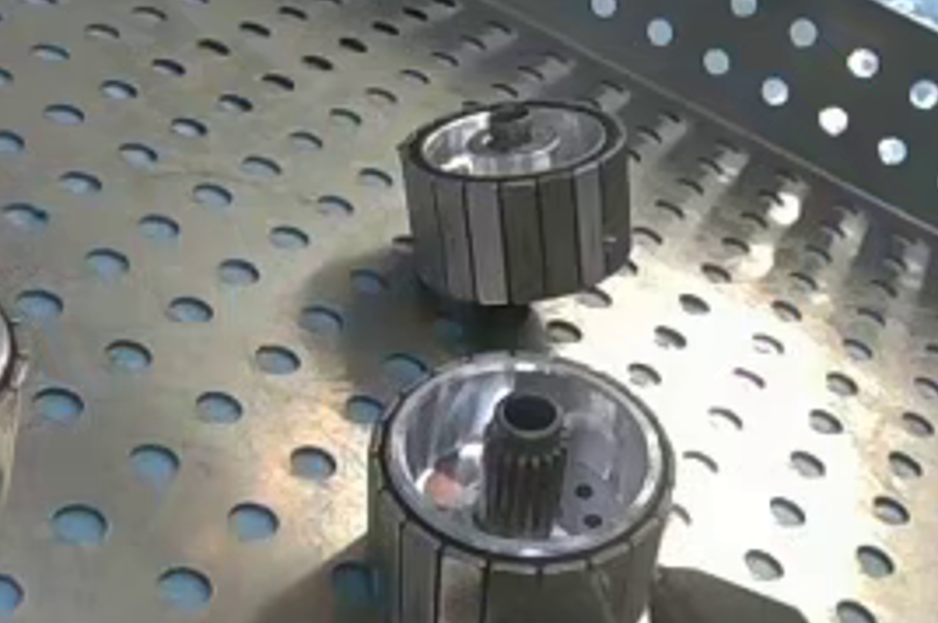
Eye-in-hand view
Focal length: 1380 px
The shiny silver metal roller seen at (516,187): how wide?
34 mm

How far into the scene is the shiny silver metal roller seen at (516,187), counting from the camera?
207 mm

